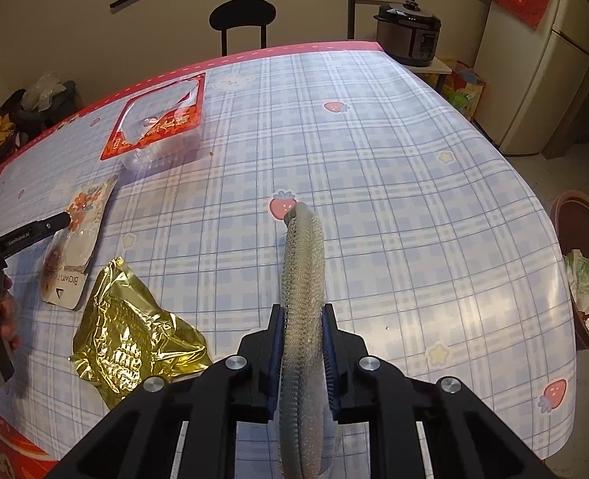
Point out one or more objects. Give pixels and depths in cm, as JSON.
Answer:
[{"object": "flower packet", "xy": [77, 240], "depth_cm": 23.7}, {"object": "red label", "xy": [161, 126], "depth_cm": 25.1}, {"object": "table", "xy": [411, 170], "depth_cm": 24.7}, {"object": "crumpled gold wrapper", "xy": [135, 337], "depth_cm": 17.4}]

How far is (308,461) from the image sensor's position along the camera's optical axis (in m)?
0.080

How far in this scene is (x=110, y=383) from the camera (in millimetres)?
156

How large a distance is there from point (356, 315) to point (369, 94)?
28.5 cm

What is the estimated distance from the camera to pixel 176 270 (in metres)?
0.221

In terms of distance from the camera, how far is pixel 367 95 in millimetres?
314

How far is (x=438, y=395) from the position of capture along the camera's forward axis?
59mm

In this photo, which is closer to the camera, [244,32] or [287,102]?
[287,102]

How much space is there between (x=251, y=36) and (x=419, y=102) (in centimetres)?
110.9

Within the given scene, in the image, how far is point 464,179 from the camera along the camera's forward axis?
0.221 m

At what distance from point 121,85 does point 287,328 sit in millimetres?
1457

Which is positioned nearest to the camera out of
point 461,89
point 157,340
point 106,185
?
point 157,340

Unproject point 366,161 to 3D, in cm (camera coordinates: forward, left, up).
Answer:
(25.7, -7.1, 7.8)

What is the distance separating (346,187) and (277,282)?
0.355 ft

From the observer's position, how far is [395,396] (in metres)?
0.060

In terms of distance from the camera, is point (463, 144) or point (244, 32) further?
point (244, 32)

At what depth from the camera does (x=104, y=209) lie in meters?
0.266

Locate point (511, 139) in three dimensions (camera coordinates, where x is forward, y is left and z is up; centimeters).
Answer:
(106.0, -119.3, 56.2)
